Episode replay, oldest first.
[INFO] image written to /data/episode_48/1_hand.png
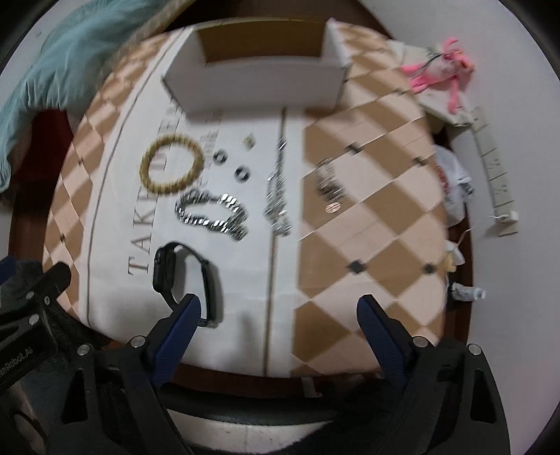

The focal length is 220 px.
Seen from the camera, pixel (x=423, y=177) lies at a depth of 19.6 centimeters.
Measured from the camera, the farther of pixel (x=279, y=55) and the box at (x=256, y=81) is pixel (x=279, y=55).
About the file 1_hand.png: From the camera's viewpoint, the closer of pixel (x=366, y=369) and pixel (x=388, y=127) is pixel (x=366, y=369).
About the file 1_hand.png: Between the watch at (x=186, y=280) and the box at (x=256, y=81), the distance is 20.2 centimeters.
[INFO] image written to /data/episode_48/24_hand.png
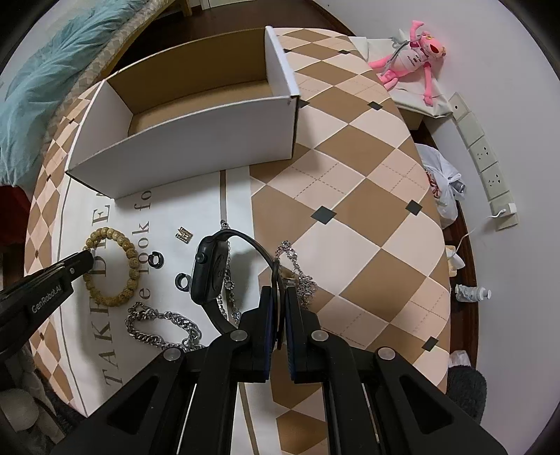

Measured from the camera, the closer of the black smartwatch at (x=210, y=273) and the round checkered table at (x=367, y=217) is the black smartwatch.
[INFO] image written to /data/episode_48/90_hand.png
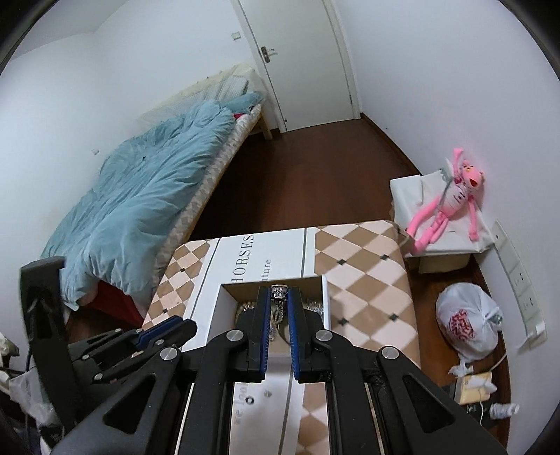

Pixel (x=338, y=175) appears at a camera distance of 137.9 centimeters.
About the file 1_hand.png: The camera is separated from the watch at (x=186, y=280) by 18.5 centimeters.
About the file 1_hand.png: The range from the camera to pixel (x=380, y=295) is 17.9 centimeters.
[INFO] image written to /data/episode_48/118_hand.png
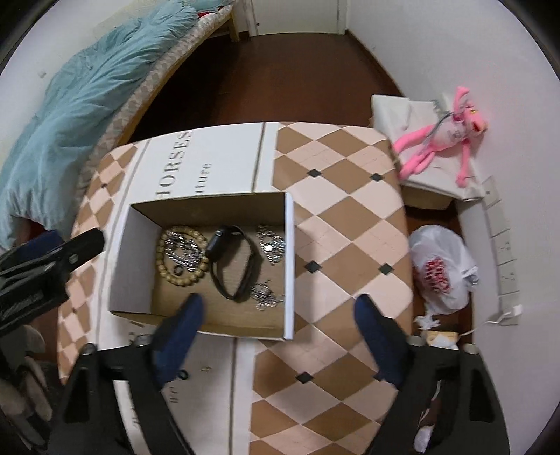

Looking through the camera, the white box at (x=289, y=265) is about 15.8 centimeters away.
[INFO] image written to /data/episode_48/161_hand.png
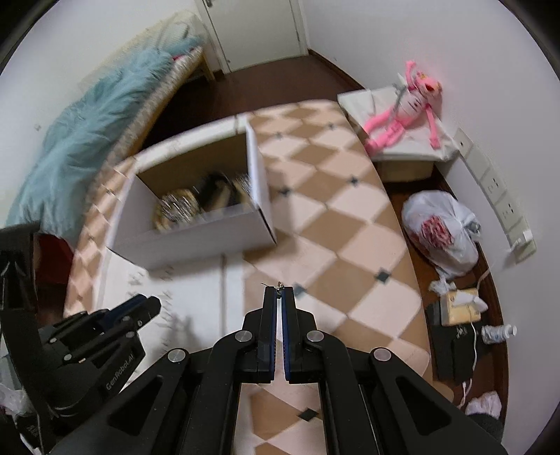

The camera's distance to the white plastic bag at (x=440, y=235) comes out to 44.3 centimeters.
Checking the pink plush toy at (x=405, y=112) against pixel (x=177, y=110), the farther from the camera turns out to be pixel (x=177, y=110).
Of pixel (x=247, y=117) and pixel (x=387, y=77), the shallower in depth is pixel (x=247, y=117).
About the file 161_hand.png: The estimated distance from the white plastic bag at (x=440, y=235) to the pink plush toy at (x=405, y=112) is 44.5 centimeters.
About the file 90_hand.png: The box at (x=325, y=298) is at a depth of 28.2 centimeters.
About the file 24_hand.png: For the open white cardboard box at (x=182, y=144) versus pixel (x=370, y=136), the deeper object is pixel (x=370, y=136).
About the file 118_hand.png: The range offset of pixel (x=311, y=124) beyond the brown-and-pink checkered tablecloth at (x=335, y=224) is 5.6 centimeters.
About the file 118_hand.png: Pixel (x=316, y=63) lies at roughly 109.9 centimeters from the camera.
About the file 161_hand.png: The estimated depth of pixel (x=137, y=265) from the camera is 23.0 centimeters.
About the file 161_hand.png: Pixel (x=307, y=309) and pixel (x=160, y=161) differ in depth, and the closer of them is pixel (x=307, y=309).
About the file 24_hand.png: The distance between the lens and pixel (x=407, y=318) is 14.2 centimeters.
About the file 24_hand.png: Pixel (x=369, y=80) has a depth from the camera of 19.6 centimeters.
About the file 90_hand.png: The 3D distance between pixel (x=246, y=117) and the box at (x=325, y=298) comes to 160.7 centimeters.
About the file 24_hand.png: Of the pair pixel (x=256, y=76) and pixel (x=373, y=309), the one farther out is pixel (x=256, y=76).
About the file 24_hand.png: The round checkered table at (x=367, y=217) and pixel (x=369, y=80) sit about 18.6 centimeters from each other.
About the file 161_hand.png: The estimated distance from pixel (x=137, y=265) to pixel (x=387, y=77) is 116.0 centimeters.
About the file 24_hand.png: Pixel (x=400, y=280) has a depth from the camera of 14.9 centimeters.
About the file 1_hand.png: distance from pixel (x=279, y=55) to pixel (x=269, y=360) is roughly 37.2 centimeters
